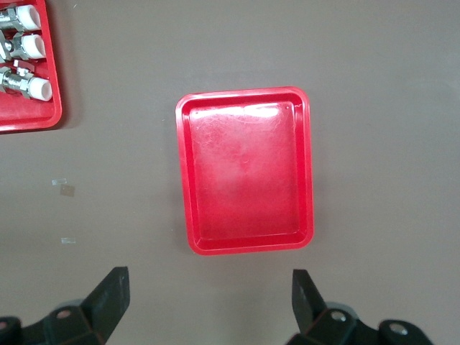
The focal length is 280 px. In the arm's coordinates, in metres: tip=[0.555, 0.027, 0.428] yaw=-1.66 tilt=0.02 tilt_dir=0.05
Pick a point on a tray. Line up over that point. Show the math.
Tray: at (245, 156)
Going straight down, the gripper lands at: (225, 181)
Offset right in the image ~ 0.043 m
Offset up in the image ~ 0.053 m
Image right, in the arm's axes = (cos(yaw), sin(yaw)) = (cos(-1.66), sin(-1.66)) = (-0.089, -0.996)
Image up, in the arm's axes = (-sin(yaw), cos(yaw)) = (0.996, -0.089)
Move = offset right * image right + offset up * image up = 0.043 * (-0.089, -0.996) + 0.053 * (0.996, -0.089) = (0.049, -0.048) m
New position = tip + move = (0.555, 0.027) + (0.049, -0.048) = (0.604, -0.021) m
Distance to move = sqrt(0.049**2 + (-0.048)**2) = 0.069 m
Lined up before the move (within 0.02 m)? 0.069 >= 0.02, so no
